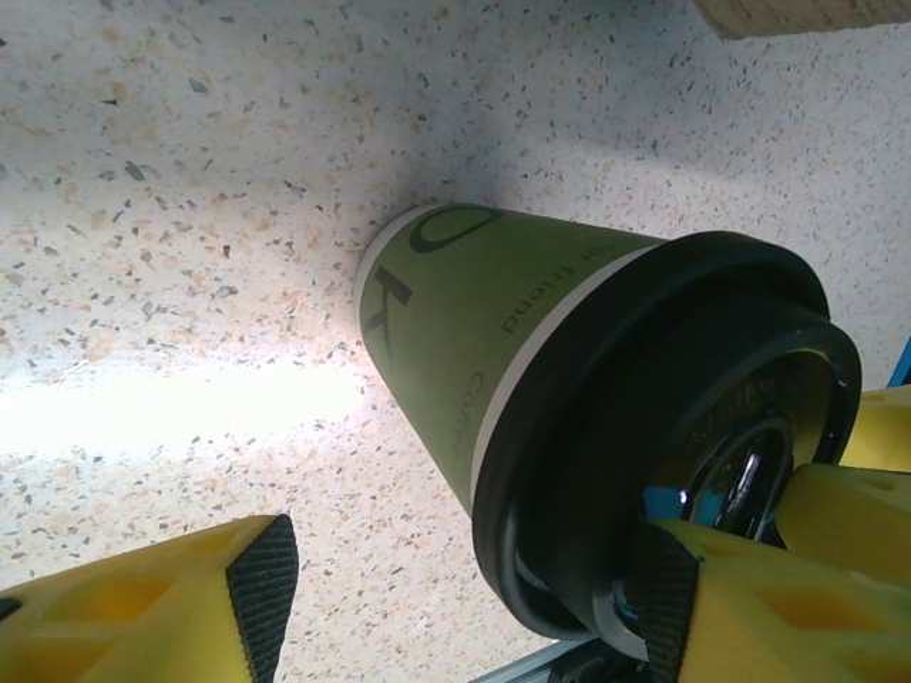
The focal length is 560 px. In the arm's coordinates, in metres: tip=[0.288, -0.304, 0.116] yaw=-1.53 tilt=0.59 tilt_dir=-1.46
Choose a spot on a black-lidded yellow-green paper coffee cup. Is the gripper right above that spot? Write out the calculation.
Black-lidded yellow-green paper coffee cup: pixel (590, 377)
Spot straight below the gripper: (462, 544)
Offset right in the image ≈ 0.021 m
Offset up in the image ≈ 0.028 m
Image right, in the arm's axes = (cos(yaw), sin(yaw)) = (cos(-1.53), sin(-1.53)) = (0.041, -0.999)
Image up, in the arm's axes = (-sin(yaw), cos(yaw)) = (0.999, 0.041)
Move = offset right × image right + offset up × image up = 0.021 × (0.041, -0.999) + 0.028 × (0.999, 0.041) = (0.029, -0.020) m
Goal = tip + move = (0.288, -0.304) + (0.029, -0.020) = (0.317, -0.324) m
Distance to move = √(0.029² + (-0.020)²) = 0.035 m
Lined up (within 0.02 m)? 0.035 ≥ 0.02, so no
